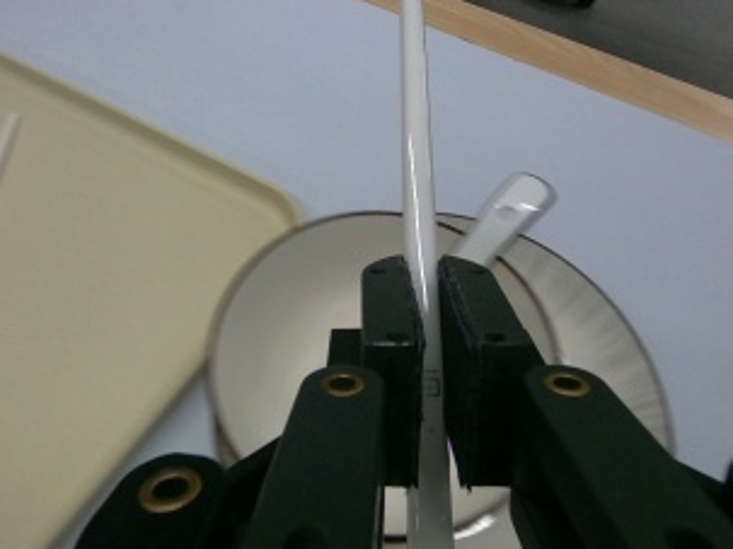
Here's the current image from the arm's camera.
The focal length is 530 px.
Camera distance of the white chopstick @ 417,136?
Answer: 11.9 cm
Relative to the camera, is the point at 586,284 nearer than the point at 456,385?
Answer: no
Give me the depth of the point at 320,199.
Answer: 29.6 cm
What's the spatial distance between the point at 37,320 and the white chopstick @ 417,136?
Answer: 20.7 cm
How far is the point at 385,347 from me, looking through this camera?
Answer: 7.7 cm
How far is the point at 683,64 from me, looking through this camera?
Answer: 147.1 cm
Figure out whether the point at 347,431 or the point at 37,320 is nearer the camera.
Answer: the point at 347,431
